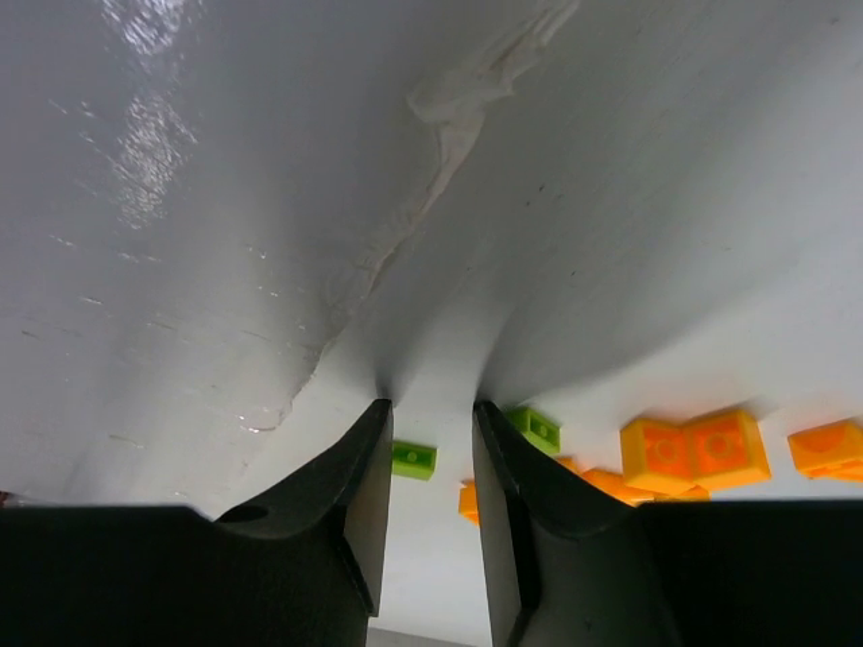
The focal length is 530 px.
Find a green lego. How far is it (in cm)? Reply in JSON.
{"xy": [544, 434], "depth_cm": 14.7}
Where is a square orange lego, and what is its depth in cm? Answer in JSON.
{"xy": [730, 457], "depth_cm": 13.1}
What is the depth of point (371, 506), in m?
0.096
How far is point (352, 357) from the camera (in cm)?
13.3
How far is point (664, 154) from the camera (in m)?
0.077
